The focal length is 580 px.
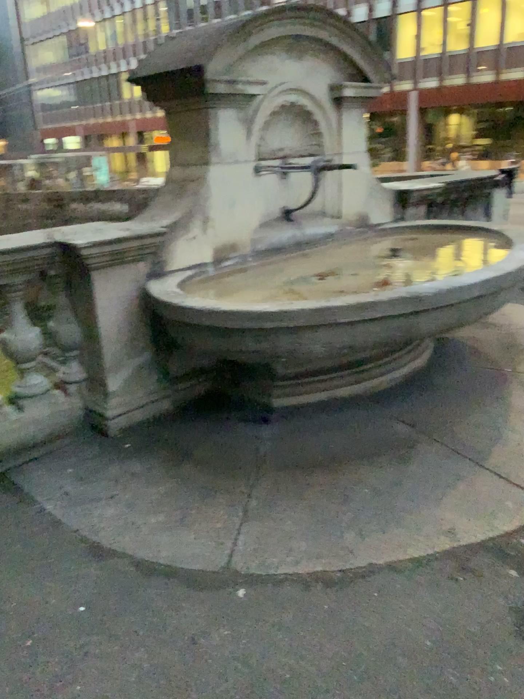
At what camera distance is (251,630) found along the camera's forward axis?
185 cm

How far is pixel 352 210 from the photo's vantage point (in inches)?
173

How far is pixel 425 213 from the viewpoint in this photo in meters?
4.89

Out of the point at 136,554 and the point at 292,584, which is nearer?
the point at 292,584

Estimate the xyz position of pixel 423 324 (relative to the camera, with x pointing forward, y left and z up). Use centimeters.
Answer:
(282, -79, 8)

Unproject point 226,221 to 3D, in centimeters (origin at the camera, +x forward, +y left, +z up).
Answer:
(351, 21, 73)

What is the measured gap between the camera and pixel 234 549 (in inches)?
87.4

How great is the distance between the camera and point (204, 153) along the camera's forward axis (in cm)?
340

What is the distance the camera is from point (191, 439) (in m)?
3.08

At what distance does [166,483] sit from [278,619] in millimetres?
962

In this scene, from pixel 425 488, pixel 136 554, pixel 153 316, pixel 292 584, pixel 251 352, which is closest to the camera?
pixel 292 584

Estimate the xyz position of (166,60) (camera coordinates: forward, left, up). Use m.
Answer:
(3.31, 0.54, 1.60)

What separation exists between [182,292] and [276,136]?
125 centimetres

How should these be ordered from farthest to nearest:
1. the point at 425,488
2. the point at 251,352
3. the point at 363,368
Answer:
the point at 363,368, the point at 251,352, the point at 425,488

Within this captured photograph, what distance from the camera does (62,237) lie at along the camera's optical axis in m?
2.84

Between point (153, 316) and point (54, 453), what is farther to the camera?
point (153, 316)

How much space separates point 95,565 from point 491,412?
7.28 ft

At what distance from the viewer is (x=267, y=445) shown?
297cm

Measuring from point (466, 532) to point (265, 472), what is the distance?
921 millimetres

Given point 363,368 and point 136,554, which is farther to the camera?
point 363,368

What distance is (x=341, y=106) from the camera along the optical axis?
161 inches

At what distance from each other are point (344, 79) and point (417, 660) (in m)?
3.63

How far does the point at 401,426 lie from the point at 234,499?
106 centimetres
